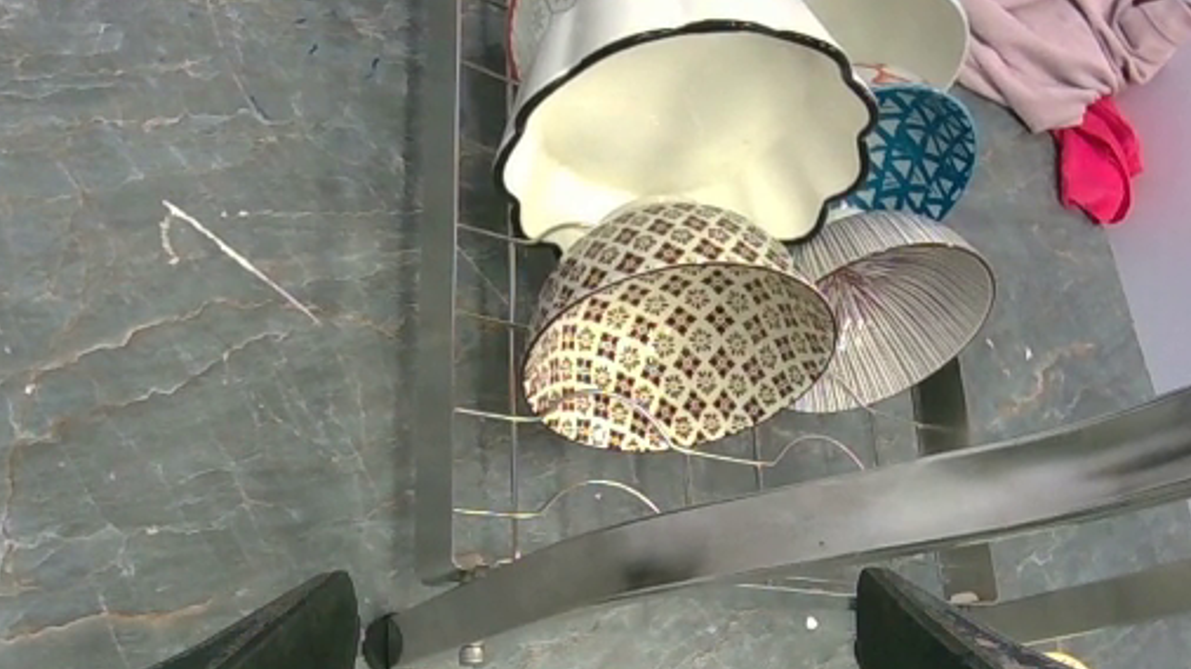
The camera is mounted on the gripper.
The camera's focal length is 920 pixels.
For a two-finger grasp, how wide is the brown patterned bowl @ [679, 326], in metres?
The brown patterned bowl @ [679, 326] is approximately 0.110 metres in width.

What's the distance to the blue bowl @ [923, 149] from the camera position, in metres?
The estimated depth of the blue bowl @ [923, 149] from the camera is 0.412 metres.

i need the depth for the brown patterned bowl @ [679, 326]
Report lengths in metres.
The brown patterned bowl @ [679, 326] lies at roughly 0.359 metres from the camera.

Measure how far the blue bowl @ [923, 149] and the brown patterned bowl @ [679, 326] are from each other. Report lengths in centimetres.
The vector from the blue bowl @ [923, 149] to the brown patterned bowl @ [679, 326] has a length of 15.3 centimetres.

